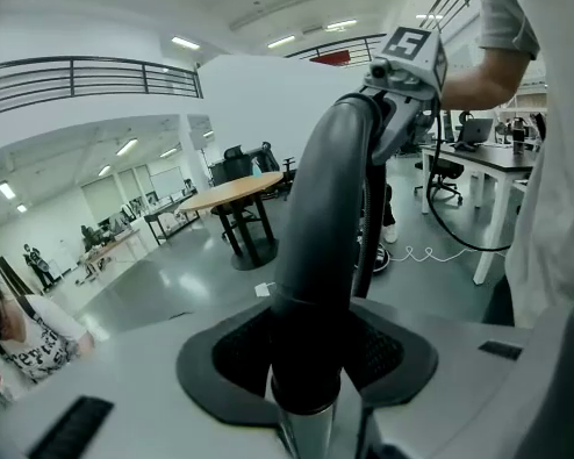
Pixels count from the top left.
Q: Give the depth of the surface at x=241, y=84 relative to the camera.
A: approx. 323 centimetres
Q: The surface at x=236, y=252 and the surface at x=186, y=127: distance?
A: approx. 344 centimetres
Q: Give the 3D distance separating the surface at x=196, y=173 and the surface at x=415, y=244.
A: approx. 431 centimetres
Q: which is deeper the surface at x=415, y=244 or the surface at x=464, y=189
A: the surface at x=464, y=189
